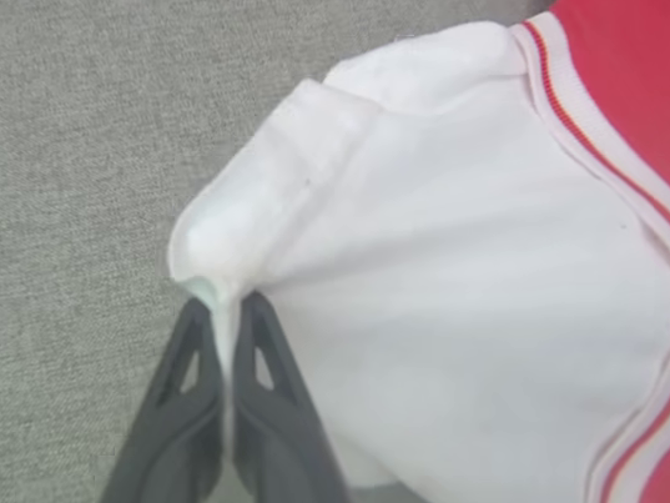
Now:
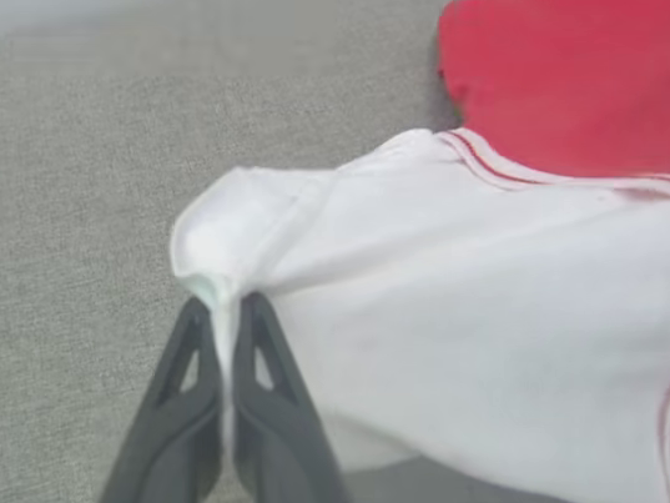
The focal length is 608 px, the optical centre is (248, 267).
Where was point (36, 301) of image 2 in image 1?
out of view
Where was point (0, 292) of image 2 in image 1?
out of view
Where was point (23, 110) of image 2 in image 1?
out of view
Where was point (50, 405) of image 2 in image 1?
out of view
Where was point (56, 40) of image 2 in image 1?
out of view
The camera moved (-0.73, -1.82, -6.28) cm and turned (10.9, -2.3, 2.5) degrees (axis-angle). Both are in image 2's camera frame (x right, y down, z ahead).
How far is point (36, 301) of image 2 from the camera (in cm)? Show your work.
Match in image 1: out of view, so can't triangulate
Depth by eye ≈ 25.5 cm
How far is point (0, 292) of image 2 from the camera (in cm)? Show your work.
Match in image 1: out of view, so can't triangulate
Depth by eye ≈ 25.9 cm
